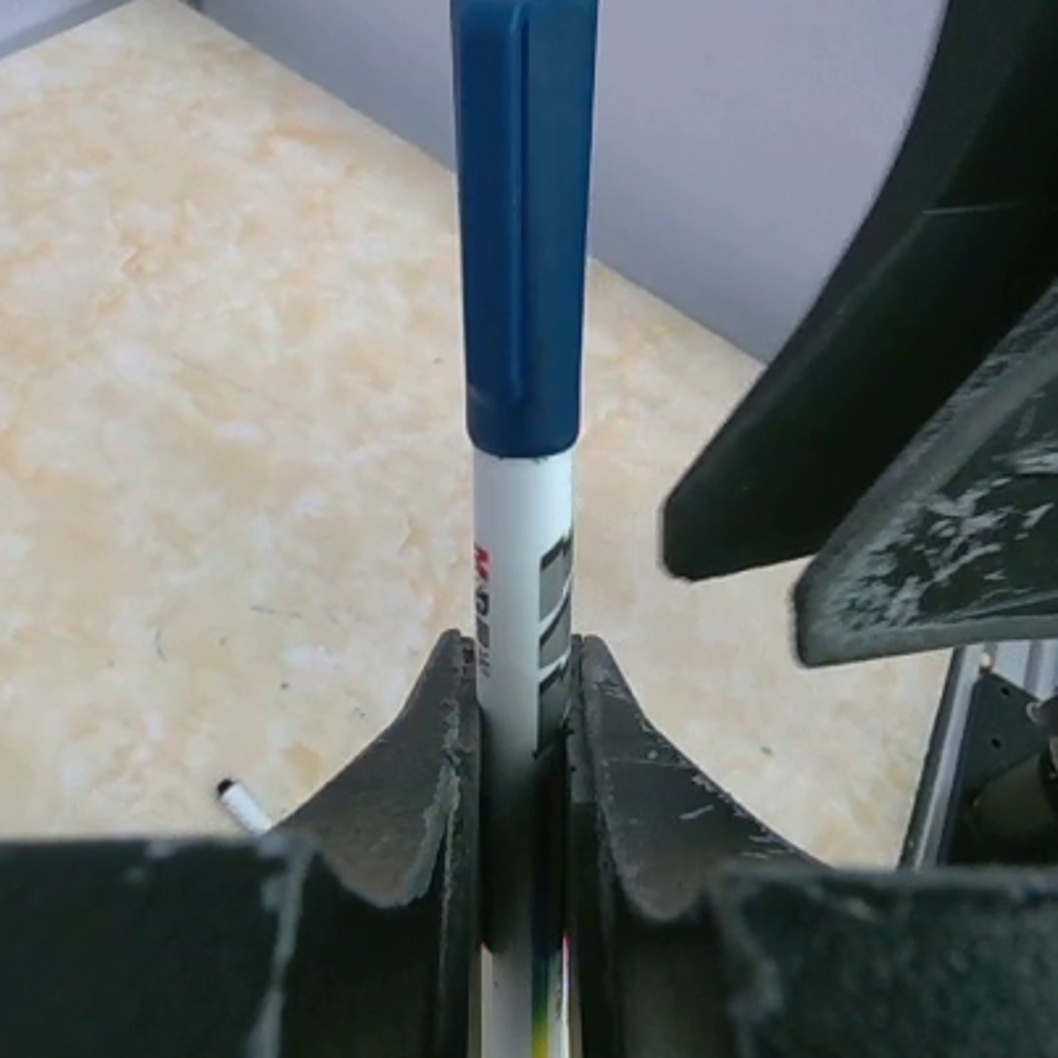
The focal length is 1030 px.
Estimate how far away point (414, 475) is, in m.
0.565
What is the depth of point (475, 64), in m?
0.079
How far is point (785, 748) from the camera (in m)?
0.542
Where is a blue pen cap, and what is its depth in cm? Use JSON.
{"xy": [522, 17], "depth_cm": 7.6}
